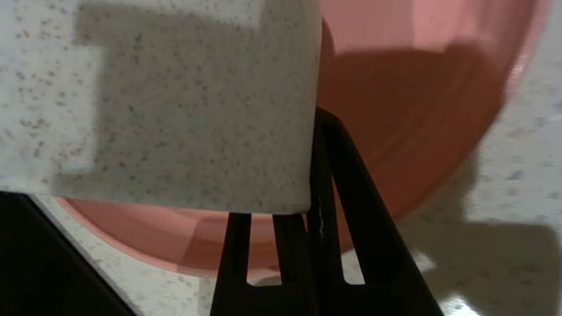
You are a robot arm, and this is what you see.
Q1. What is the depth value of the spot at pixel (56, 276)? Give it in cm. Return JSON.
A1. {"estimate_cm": 22.2}

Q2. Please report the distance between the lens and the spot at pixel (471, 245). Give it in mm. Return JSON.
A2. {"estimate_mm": 164}

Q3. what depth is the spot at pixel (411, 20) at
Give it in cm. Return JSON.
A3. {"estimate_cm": 16.9}

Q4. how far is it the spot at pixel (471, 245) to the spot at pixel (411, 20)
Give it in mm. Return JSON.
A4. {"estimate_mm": 73}

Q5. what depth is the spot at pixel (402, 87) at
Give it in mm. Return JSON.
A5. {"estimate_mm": 170}

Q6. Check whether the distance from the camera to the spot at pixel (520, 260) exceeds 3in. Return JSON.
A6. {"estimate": true}

